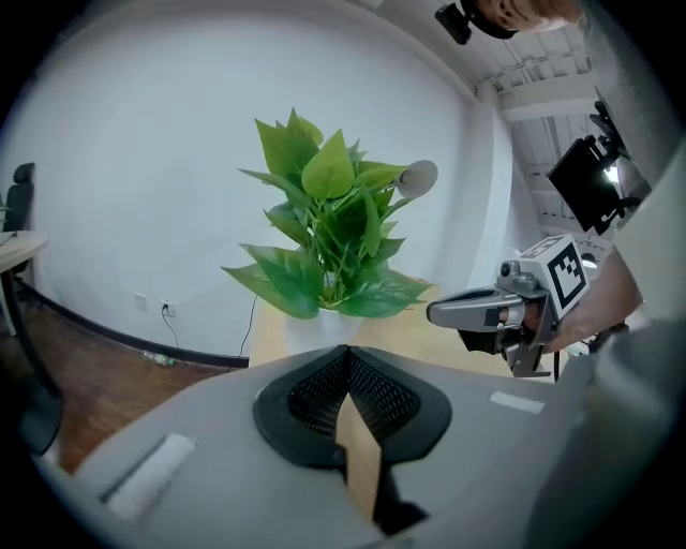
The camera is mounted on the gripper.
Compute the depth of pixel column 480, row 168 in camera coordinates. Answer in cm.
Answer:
89.9
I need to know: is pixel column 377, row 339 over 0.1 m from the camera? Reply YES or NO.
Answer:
YES
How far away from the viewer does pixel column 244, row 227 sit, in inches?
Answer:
24.9
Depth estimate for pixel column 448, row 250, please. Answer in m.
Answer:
1.146
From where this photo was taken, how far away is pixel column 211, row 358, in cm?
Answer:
73.9
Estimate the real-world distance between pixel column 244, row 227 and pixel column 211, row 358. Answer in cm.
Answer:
80.2
